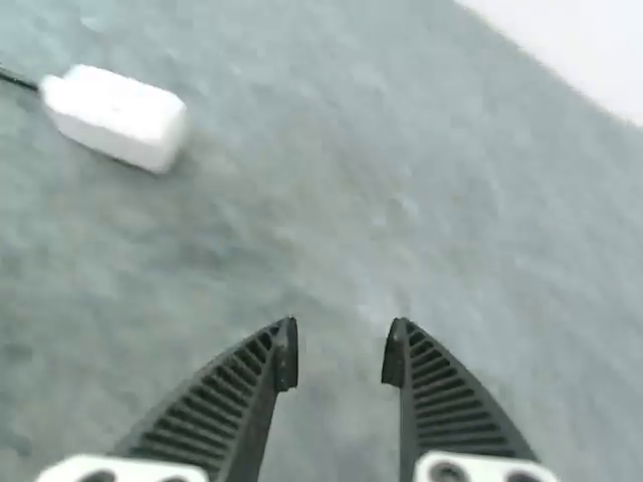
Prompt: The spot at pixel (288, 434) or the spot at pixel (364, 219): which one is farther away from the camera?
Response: The spot at pixel (364, 219).

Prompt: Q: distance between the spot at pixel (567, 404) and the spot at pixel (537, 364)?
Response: Roughly 0.8 inches.

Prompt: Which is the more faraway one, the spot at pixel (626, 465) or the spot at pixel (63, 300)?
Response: The spot at pixel (626, 465).

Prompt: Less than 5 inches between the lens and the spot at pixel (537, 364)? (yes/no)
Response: No.

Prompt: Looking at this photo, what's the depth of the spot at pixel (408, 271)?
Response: Roughly 8.2 inches.

